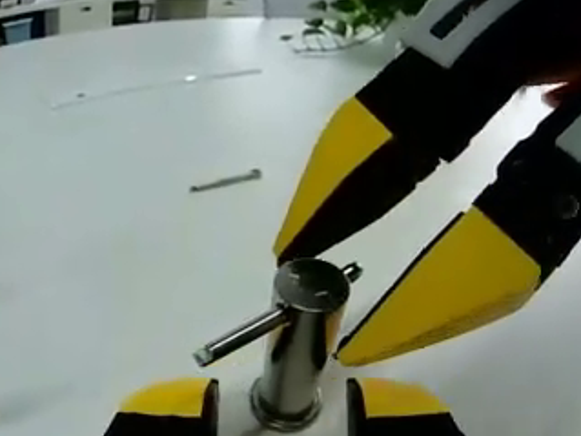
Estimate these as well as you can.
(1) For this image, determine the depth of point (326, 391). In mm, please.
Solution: 138 millimeters
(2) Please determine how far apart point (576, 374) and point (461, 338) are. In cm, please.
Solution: 7.4 centimeters
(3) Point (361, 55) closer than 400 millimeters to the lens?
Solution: no
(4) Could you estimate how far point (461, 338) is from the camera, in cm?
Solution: 16.6 centimeters
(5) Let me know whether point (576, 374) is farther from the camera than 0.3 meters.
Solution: no
